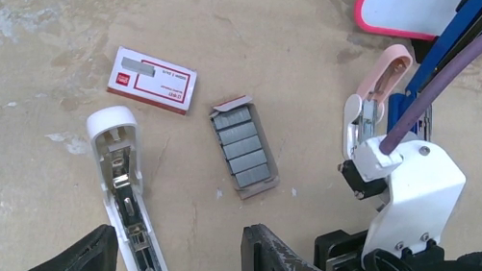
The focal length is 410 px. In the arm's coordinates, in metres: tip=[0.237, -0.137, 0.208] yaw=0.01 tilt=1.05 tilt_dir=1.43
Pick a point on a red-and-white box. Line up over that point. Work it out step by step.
Red-and-white box: at (147, 79)
Going straight down, the gripper lands at: (136, 241)
Offset right in the picture ≈ 0.005 m
Offset up in the picture ≈ 0.131 m
Picture right, in the arm's axes = (cos(yaw), sin(yaw)) = (cos(0.01), sin(0.01)) = (1.000, 0.010)
Picture up, in the arm's axes = (-sin(yaw), cos(yaw)) = (-0.010, 1.000)
Move = offset right × picture right + offset up × picture up = 0.005 × (1.000, 0.010) + 0.131 × (-0.010, 1.000) = (0.004, 0.131) m
Goal = tip + move = (0.237, -0.137) + (0.004, 0.131) = (0.241, -0.006) m
Distance to move = √(0.004² + 0.131²) = 0.131 m
Lined up before the move (within 0.02 m)? 0.131 ≥ 0.02, so no
